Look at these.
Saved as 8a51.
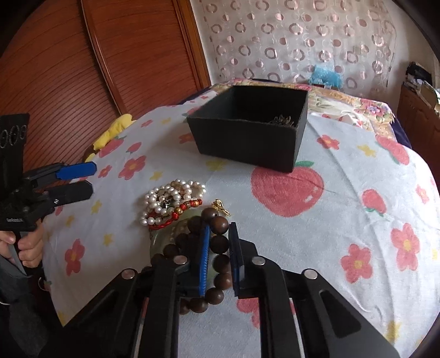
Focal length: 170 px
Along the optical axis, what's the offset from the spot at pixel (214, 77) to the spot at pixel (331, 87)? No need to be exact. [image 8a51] -30 inches
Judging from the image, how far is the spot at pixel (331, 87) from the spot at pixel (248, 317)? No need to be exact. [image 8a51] 76 inches
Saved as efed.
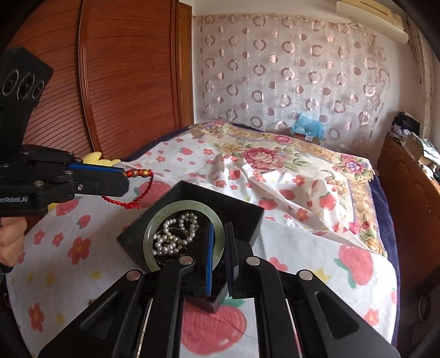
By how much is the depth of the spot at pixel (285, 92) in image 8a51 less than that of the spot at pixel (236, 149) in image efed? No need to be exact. 34 inches
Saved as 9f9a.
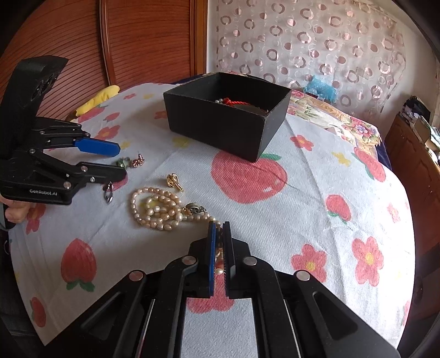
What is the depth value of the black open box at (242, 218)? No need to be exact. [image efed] 8 inches
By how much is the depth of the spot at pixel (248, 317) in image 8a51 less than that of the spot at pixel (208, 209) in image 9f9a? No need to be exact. 2 inches
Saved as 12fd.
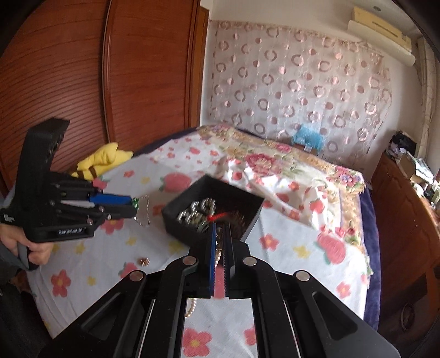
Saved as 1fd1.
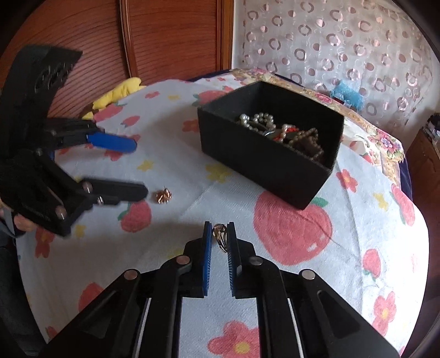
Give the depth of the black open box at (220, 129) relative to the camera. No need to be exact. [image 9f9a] 7 inches
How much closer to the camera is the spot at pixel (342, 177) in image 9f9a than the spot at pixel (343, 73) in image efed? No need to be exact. 36 inches
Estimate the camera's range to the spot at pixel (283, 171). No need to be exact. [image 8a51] 7 inches
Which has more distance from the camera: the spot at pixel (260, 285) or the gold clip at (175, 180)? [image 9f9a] The gold clip at (175, 180)
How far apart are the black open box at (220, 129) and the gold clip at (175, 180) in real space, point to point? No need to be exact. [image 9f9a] 3 inches
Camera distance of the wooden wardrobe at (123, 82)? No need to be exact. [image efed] 28 inches
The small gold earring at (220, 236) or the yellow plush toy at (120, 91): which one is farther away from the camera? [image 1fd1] The yellow plush toy
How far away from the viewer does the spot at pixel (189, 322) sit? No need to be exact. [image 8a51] 4 inches
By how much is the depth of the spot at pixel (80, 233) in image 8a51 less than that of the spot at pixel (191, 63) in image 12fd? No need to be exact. 35 inches
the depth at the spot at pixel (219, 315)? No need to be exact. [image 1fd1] 4 inches
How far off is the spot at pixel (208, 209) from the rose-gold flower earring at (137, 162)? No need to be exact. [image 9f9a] 4 inches
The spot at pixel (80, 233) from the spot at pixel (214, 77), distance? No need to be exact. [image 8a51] 94 inches
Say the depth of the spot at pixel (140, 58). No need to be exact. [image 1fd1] 24 inches
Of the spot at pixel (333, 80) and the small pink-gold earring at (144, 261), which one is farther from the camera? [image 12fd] The spot at pixel (333, 80)
